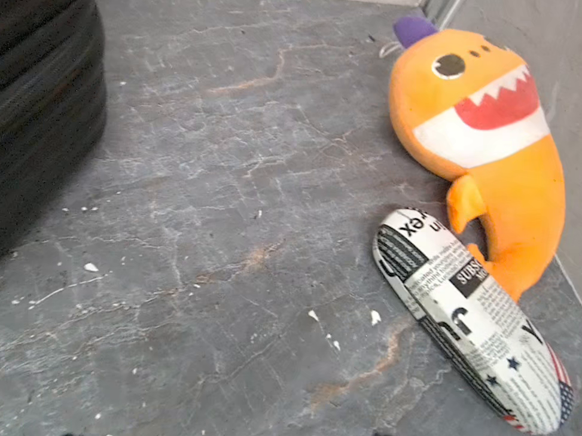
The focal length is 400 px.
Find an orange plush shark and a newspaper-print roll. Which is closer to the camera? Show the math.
Orange plush shark: pixel (466, 116), depth ≈ 31.2 cm
Newspaper-print roll: pixel (459, 303), depth ≈ 26.9 cm
Comparison: 26.9 < 31.2
Closer: newspaper-print roll
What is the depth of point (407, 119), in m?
0.339
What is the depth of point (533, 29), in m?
0.418
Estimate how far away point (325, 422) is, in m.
0.255
